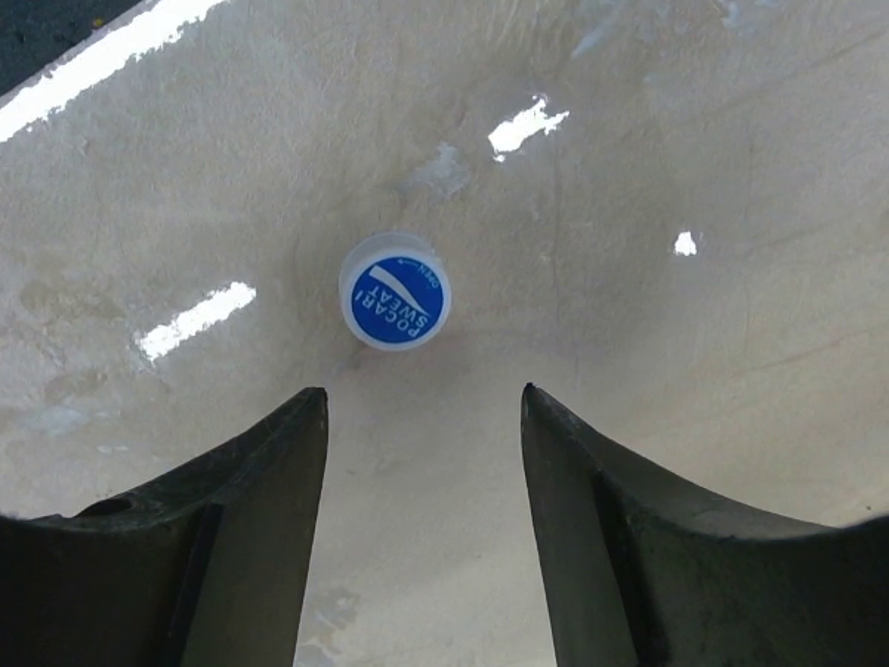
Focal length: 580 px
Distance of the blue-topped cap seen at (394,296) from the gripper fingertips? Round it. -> 3 cm
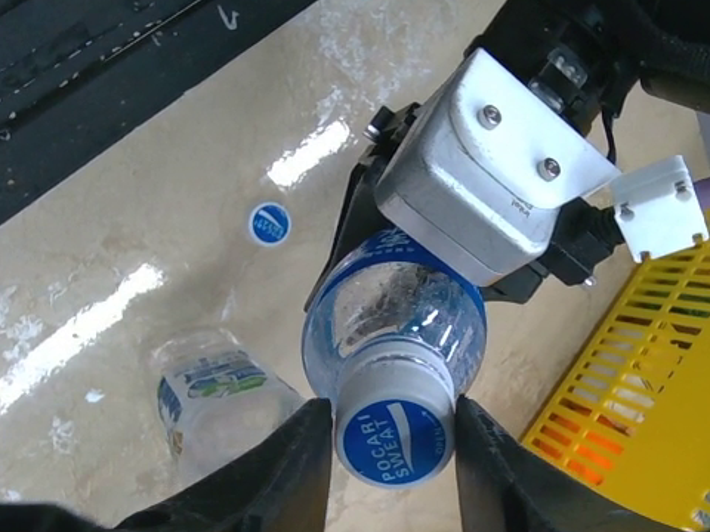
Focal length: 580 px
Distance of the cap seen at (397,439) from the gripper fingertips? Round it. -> 1 cm
